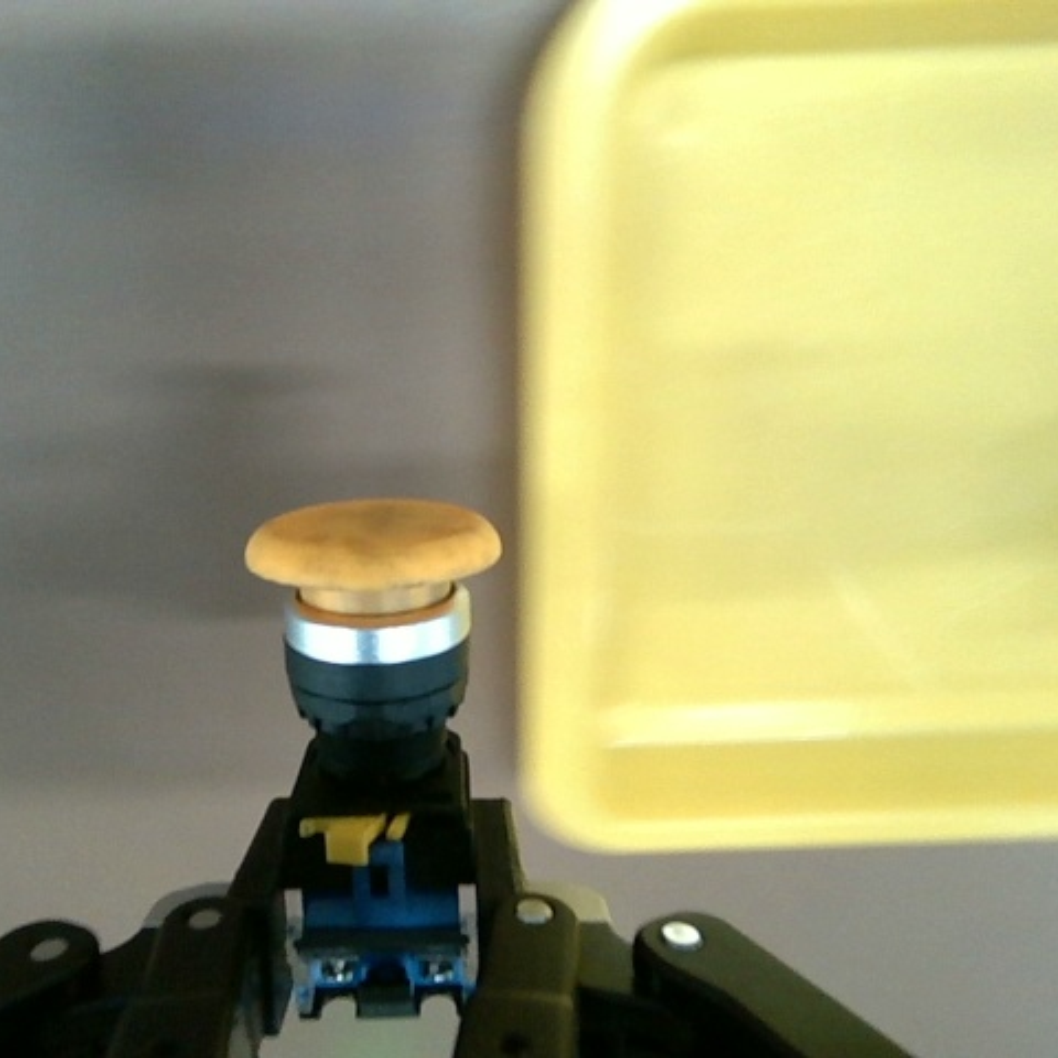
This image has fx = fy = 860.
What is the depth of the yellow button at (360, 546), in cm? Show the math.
Actual span ≈ 3.7 cm
Edges: (248, 543), (501, 552)
Apparent span = √((501 − 248)² + (552 − 543)²) = 253 px
Depth = focal length × actual span ÷ apparent span = 860 × 3.7 ÷ 253 = 12.6 cm
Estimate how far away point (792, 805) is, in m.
0.29
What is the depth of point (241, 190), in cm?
20.9
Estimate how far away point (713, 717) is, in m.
0.30
